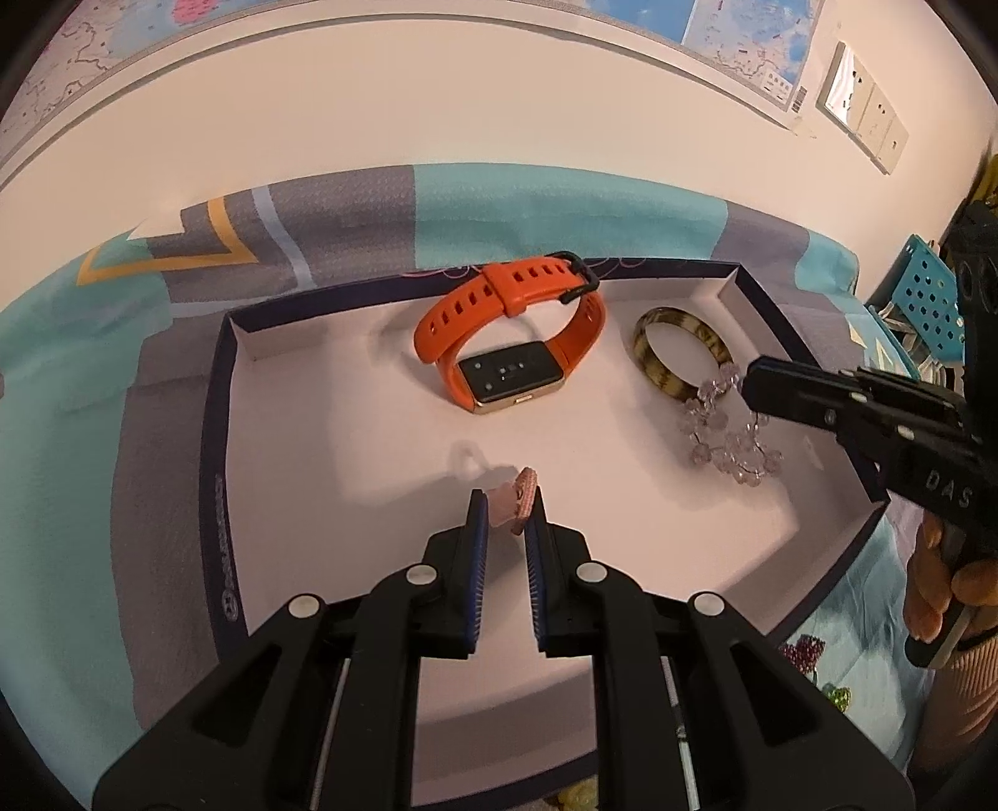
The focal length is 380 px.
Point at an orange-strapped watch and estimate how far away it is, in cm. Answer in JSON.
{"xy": [507, 375], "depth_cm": 15.4}
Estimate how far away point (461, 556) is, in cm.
8.8
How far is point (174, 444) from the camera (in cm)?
11.9
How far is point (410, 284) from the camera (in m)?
0.15
